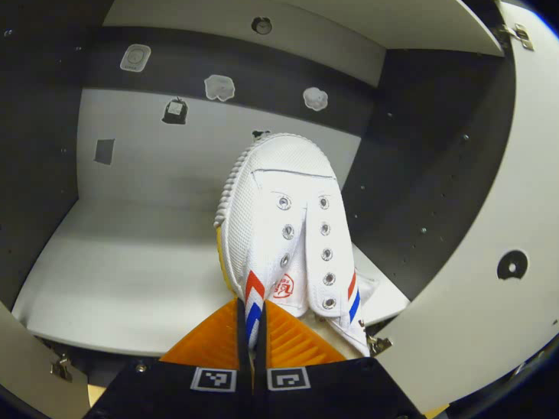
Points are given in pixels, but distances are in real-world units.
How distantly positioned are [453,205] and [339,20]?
292 millimetres

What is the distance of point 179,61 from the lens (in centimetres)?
17.3

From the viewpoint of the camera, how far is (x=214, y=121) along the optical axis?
0.719ft

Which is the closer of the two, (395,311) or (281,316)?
(281,316)

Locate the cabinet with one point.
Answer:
[14,147]

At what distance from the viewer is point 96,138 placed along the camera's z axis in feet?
0.629

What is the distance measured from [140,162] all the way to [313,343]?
242mm

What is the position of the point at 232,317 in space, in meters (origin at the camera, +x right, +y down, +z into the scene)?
(-0.023, 0.064, 0.113)

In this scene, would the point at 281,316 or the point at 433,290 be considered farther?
the point at 433,290

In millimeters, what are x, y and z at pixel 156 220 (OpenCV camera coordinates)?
(-145, 17, 264)

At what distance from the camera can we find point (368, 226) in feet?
1.240

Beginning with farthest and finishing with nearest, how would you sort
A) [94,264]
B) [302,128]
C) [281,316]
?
[302,128], [94,264], [281,316]

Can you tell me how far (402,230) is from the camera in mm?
343

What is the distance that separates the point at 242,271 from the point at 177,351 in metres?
0.062

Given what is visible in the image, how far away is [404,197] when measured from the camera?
338mm

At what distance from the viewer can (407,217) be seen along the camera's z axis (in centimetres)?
33.7

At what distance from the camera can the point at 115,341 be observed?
130 millimetres

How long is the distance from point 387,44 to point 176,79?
26.5cm

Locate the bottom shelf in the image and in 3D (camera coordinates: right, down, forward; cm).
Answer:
[121,277], at (-14.8, 7.7, 18.9)
